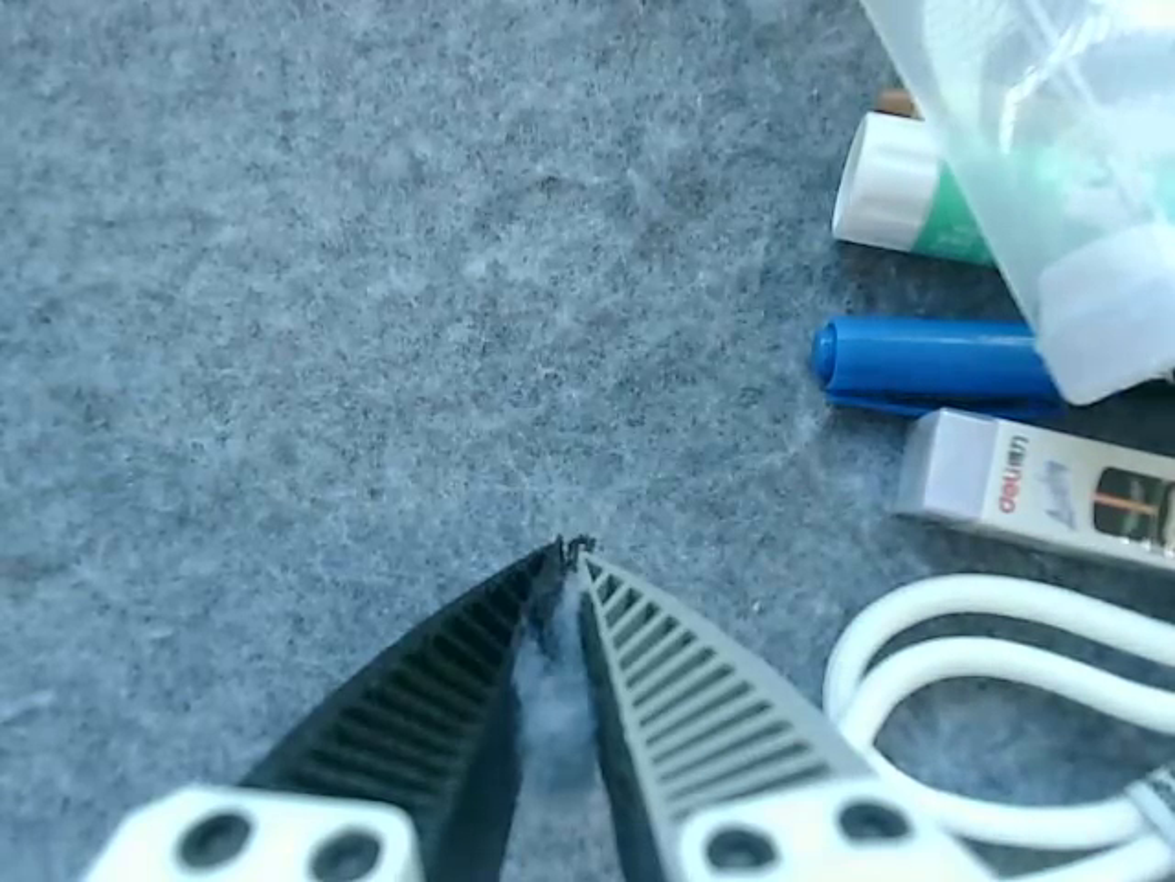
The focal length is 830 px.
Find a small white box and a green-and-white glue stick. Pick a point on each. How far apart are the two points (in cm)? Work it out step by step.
Small white box: pixel (1036, 486), depth ~ 12.3 cm
Green-and-white glue stick: pixel (906, 192), depth ~ 13.1 cm
Gap in the image plane ~ 4.8 cm
Depth gap = 13.1 - 12.3 = 0.8 cm
Distance = sqrt(gap in the image plane**2 + depth gap**2) = sqrt(4.8**2 + 0.8**2) = 4.9 cm
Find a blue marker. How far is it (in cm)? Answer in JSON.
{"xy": [935, 362], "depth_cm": 13.0}
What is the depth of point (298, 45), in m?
0.15
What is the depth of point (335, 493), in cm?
13.7
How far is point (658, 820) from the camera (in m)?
0.07
